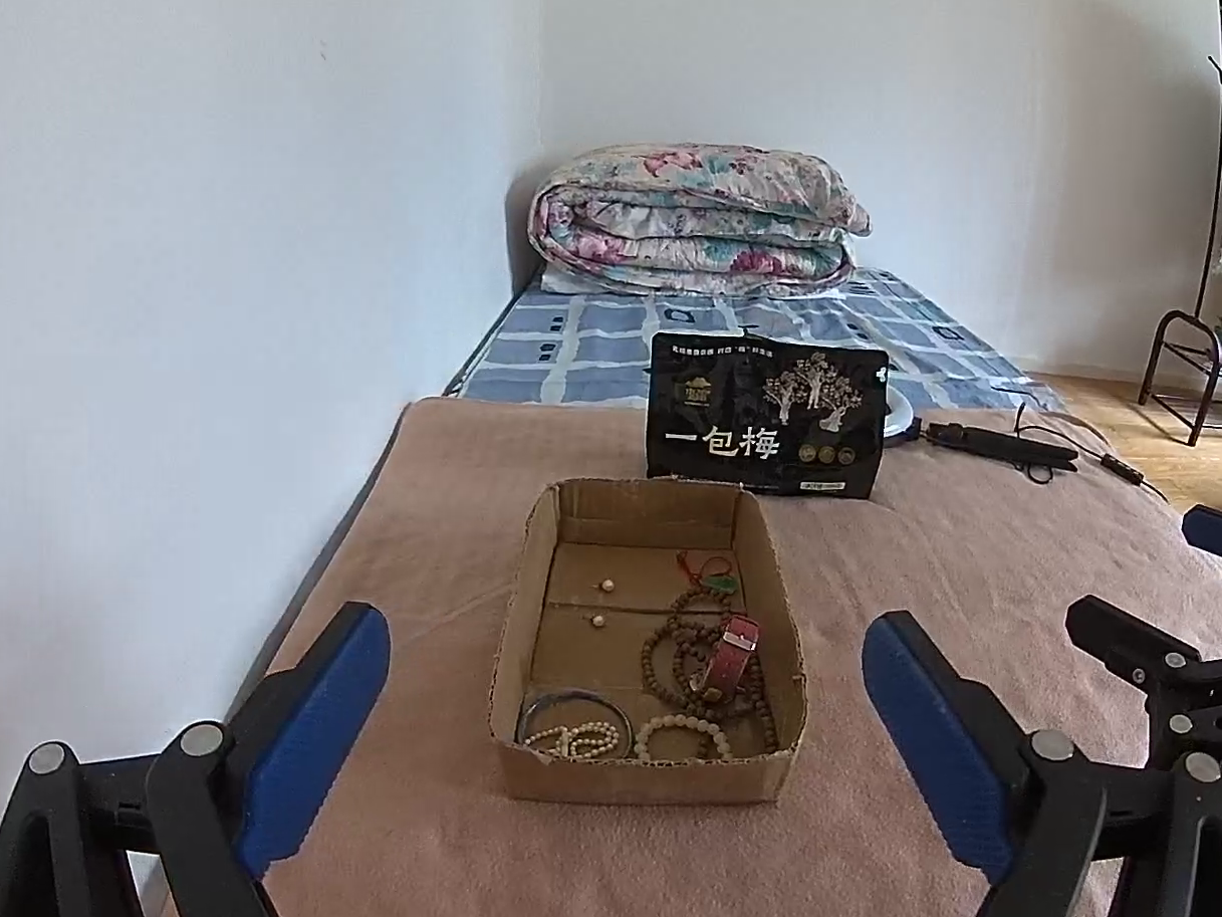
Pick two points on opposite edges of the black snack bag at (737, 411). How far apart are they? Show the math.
Real size ≈ 23.3 cm
Endpoints: (649, 402), (881, 428)
Apparent size = √((881 − 649)² + (428 − 402)²) = 233 px
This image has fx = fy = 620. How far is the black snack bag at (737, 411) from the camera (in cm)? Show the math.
Depth = focal length × real size / apparent size = 620 × 23.3 / 233 = 62.0 cm
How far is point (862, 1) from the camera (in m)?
1.35
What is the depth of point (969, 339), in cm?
114.4
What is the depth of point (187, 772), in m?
0.06
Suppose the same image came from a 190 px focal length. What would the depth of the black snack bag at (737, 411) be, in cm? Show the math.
Depth = focal length × real size / apparent size = 190 × 23.3 / 233 = 19.0 cm
